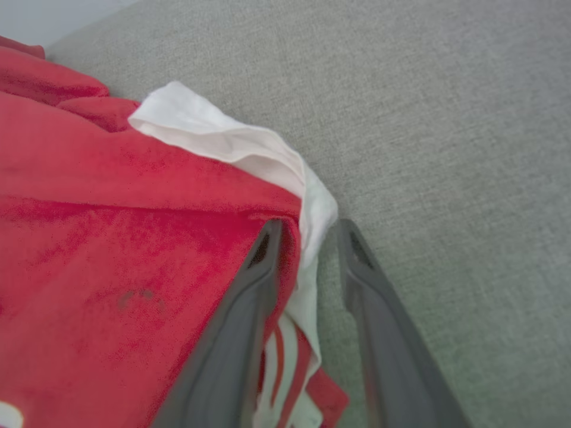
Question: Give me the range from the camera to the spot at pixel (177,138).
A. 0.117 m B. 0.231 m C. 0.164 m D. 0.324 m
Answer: A. 0.117 m

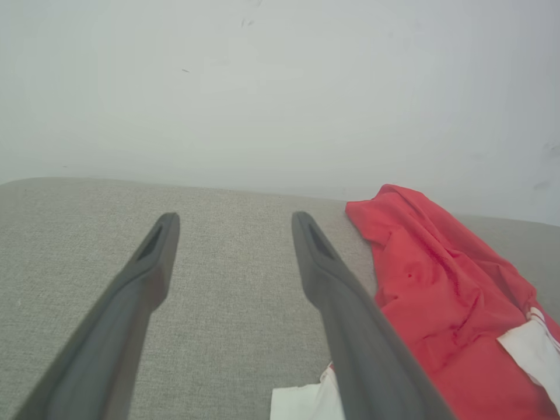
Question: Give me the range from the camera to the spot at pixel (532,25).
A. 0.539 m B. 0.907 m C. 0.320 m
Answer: A. 0.539 m

